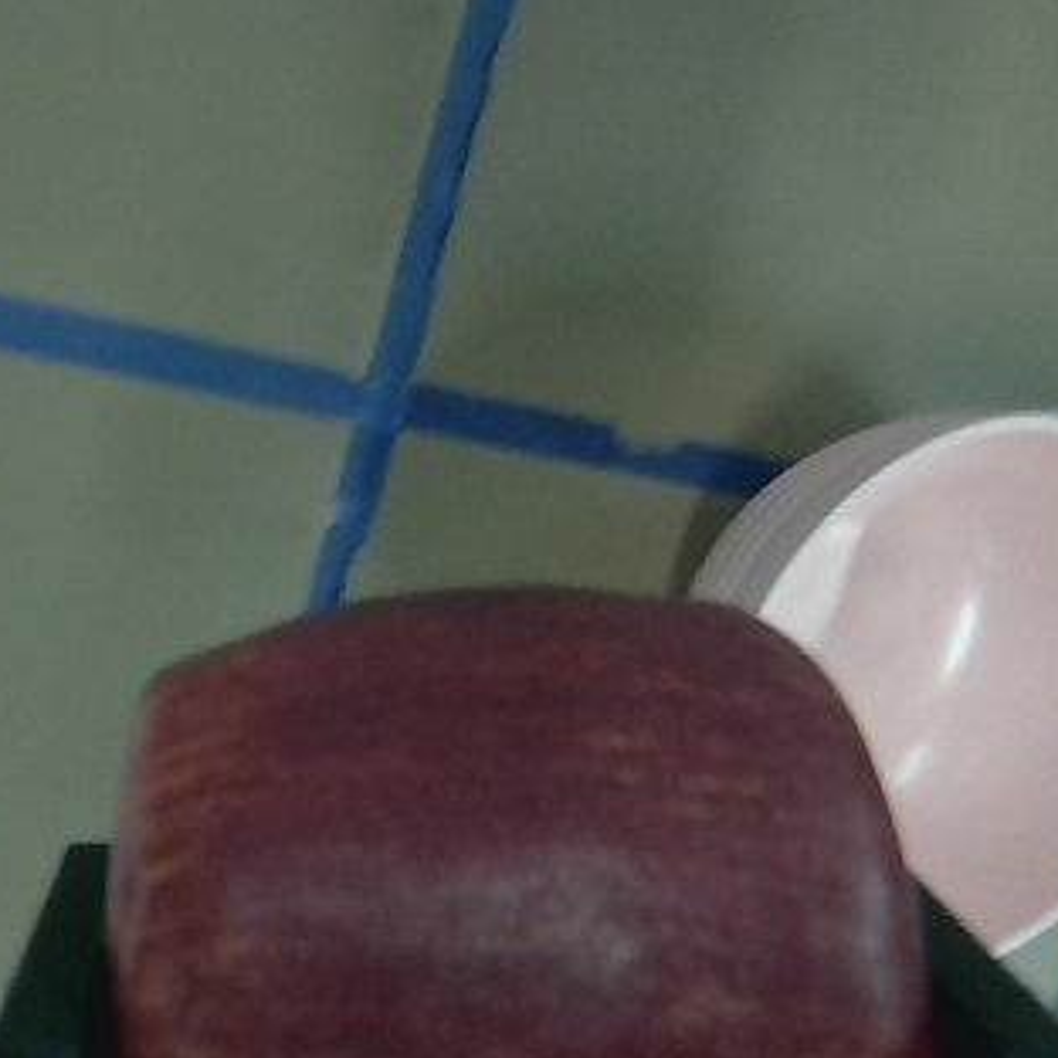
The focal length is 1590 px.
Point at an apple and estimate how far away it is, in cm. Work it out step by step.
Location: (520, 978)
Edges: (113, 966), (924, 966)
Size in pixels = 924 - 113 = 811 px
True size ≈ 6.3 cm
Distance from the camera = focal length * true size / size in pixels = 1590 * 6.3 / 811 = 12.4 cm
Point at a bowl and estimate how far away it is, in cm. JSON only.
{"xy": [995, 578], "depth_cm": 36.1}
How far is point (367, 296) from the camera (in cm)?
30.9
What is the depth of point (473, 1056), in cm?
11.4
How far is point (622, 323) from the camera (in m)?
0.33
